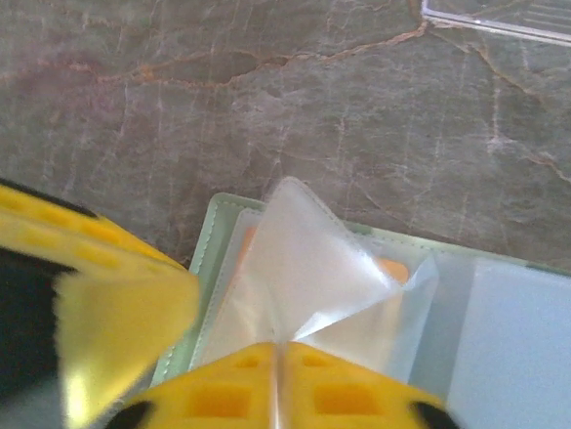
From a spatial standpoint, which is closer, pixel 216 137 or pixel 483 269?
pixel 483 269

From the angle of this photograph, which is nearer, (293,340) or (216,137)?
(293,340)

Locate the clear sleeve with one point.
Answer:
(306, 270)

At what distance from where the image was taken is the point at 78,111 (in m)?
0.184

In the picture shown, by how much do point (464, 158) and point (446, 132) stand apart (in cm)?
1.1

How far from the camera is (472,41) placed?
134 millimetres

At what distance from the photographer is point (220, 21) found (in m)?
0.172

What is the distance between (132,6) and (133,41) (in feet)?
0.074

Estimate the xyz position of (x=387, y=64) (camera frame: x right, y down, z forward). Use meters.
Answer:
(0.038, -0.055, 0.142)

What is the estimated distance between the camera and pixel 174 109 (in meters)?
0.166

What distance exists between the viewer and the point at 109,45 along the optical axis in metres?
0.190

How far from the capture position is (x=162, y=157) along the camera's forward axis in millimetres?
161

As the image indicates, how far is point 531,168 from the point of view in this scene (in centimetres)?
11.8

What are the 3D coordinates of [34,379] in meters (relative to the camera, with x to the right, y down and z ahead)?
(-0.048, 0.031, 0.071)

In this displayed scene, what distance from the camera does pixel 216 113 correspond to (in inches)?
6.27

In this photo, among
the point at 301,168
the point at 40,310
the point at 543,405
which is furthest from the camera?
the point at 301,168

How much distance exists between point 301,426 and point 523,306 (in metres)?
0.076

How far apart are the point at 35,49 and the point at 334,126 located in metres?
0.178
